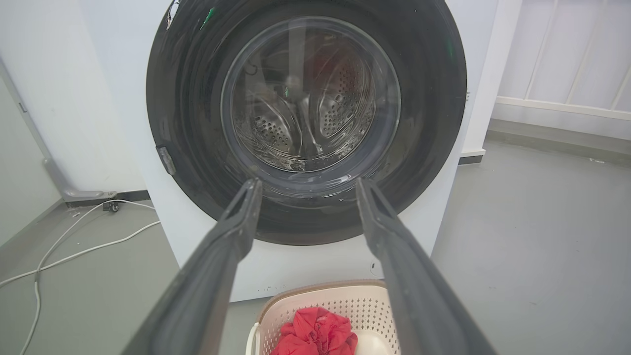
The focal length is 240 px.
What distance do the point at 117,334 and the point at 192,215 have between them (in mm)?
420

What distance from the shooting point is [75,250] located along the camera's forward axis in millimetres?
833

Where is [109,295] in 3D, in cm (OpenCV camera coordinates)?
(-58.3, 35.5, 67.2)

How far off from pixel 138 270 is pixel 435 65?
0.952 meters

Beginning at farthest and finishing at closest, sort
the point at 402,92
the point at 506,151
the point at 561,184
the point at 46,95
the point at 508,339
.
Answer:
the point at 506,151 > the point at 561,184 > the point at 46,95 > the point at 508,339 > the point at 402,92

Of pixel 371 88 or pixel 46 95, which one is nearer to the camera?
pixel 371 88

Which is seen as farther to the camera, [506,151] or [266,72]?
[506,151]

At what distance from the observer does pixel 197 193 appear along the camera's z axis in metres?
0.411

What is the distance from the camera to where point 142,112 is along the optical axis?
36.7 centimetres

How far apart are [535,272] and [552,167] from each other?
0.825m

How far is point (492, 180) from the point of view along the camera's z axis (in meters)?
1.114

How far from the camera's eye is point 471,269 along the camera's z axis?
697 mm

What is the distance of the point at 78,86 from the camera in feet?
2.693

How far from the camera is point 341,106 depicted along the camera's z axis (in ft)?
1.505

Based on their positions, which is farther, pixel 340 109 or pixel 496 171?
pixel 496 171

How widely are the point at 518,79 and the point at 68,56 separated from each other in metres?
2.288

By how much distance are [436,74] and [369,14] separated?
0.442ft

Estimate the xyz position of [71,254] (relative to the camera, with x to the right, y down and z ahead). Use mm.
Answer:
(-847, 290, 817)

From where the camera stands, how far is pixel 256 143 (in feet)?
1.506

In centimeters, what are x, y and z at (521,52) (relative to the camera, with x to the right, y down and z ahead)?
(129.1, -74.1, 143.6)

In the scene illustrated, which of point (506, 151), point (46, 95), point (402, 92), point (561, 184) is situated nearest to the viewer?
point (402, 92)

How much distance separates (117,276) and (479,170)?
1.552 metres

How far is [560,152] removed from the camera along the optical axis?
4.351ft
